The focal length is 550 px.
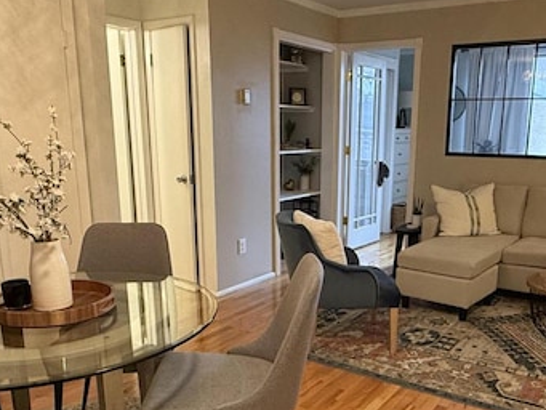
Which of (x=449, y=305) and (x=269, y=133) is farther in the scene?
(x=269, y=133)

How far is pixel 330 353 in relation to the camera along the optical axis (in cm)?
324

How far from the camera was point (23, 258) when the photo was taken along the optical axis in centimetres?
324

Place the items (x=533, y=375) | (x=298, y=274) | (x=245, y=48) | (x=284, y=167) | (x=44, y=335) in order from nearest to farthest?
(x=44, y=335), (x=298, y=274), (x=533, y=375), (x=245, y=48), (x=284, y=167)

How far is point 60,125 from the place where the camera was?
134 inches

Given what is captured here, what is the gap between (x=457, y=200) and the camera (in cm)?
449

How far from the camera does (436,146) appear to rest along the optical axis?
17.0 ft

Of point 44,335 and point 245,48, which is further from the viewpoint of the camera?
point 245,48

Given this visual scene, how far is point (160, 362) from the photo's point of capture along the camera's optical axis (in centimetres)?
206

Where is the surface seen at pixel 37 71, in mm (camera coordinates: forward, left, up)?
(3267, 1302, 731)

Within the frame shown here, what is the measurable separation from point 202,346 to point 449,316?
1.75 m

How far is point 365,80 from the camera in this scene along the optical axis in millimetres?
6042

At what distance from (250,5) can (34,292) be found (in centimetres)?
334

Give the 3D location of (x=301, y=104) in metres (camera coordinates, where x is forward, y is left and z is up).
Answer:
(5.63, -0.30, 0.99)

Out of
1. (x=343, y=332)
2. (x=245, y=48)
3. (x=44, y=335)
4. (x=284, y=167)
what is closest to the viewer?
(x=44, y=335)

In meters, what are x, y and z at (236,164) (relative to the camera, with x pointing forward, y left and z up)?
(4.48, 0.28, 0.31)

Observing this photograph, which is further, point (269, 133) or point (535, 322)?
point (269, 133)

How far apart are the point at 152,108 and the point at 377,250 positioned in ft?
9.77

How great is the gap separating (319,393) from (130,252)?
1.18 metres

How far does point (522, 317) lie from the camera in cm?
374

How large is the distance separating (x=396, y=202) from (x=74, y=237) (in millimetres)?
4681

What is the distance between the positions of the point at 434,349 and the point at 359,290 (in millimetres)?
610

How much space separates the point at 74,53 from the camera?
3.43 m
